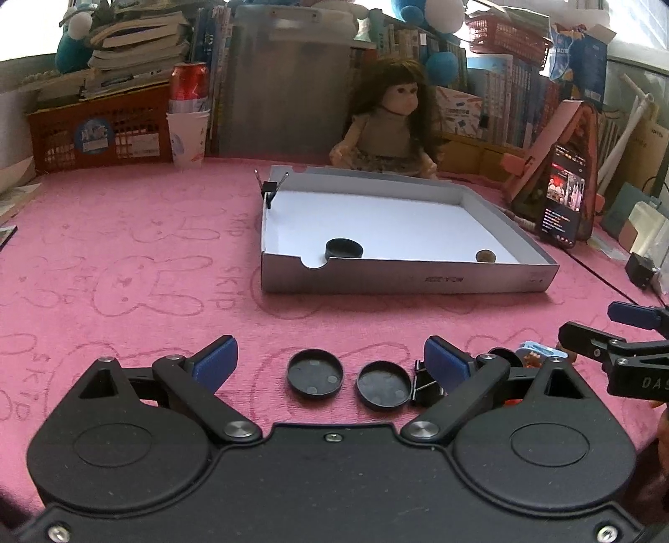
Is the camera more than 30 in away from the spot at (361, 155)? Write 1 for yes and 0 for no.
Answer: 0
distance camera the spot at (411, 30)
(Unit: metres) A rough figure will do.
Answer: Approx. 0.52 m
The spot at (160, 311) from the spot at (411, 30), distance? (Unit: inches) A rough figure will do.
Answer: Approx. 27 in
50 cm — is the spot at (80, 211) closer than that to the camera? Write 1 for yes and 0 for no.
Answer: 1
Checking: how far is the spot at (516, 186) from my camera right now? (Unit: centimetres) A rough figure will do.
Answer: Approx. 49 cm
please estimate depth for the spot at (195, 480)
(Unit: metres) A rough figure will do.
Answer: Approx. 0.04 m
